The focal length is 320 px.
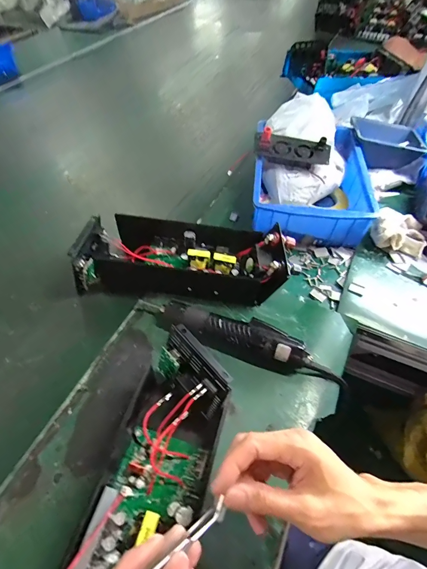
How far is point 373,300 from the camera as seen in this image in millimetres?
498

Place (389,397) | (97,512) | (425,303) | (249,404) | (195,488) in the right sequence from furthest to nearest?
(389,397) → (425,303) → (249,404) → (195,488) → (97,512)

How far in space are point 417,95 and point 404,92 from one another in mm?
32

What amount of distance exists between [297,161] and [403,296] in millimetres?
289

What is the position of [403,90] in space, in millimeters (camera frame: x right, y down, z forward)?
(400, -409, 680)

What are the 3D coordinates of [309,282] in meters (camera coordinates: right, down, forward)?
(0.157, -0.004, 0.527)

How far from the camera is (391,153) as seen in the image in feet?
2.074

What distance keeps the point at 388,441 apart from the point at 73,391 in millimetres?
1025

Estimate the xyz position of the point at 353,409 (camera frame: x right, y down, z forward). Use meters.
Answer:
(0.469, 0.418, 1.082)

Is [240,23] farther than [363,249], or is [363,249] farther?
[240,23]

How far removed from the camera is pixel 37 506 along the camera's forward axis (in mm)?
332

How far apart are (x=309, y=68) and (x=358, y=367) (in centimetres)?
88.5

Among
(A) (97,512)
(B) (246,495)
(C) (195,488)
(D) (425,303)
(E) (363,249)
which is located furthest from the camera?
(E) (363,249)

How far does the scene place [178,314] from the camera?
443 mm

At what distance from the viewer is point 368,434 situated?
1052 mm

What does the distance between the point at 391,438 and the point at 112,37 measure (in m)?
1.650

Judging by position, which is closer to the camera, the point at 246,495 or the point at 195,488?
the point at 246,495

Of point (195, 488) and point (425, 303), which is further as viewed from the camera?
point (425, 303)

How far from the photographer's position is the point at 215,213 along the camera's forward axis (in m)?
0.628

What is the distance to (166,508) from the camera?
32.5cm

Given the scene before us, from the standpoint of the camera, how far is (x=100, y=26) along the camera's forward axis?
1185 mm

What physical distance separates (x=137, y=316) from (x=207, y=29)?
5.251ft

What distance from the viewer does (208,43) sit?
1.537 meters
